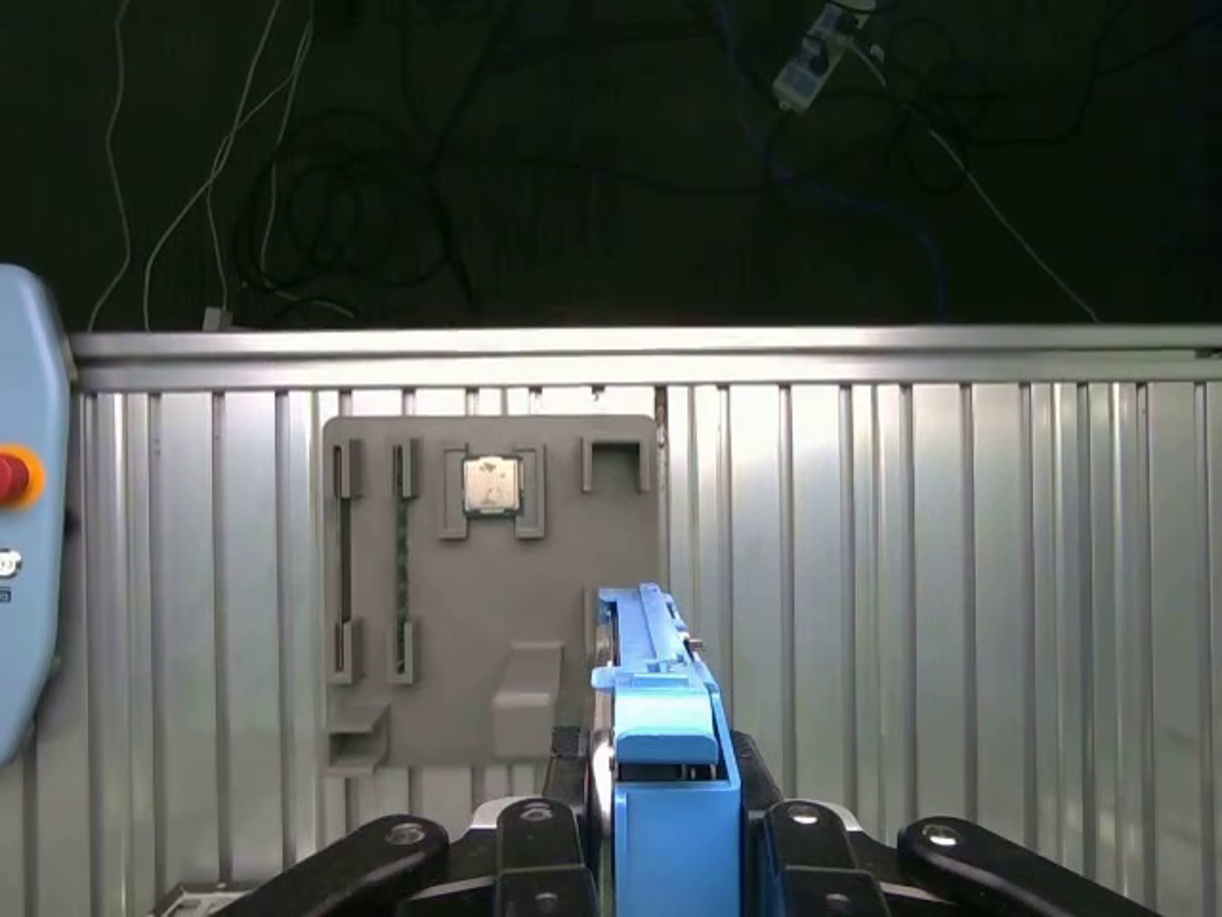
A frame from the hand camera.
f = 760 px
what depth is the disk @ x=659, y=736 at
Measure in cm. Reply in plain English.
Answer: Judging by eye, the disk @ x=659, y=736 is 12.9 cm from the camera.
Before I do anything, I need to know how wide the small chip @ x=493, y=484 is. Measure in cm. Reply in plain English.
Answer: Edge to edge, the small chip @ x=493, y=484 spans 3.4 cm.
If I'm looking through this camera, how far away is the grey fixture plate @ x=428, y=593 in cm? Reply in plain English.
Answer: Relative to the camera, the grey fixture plate @ x=428, y=593 sits at a depth of 46.9 cm.
